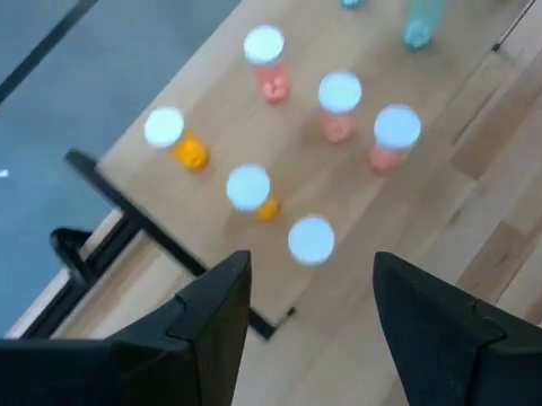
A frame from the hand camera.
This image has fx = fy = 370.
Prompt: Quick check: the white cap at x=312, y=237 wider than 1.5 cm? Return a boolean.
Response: true

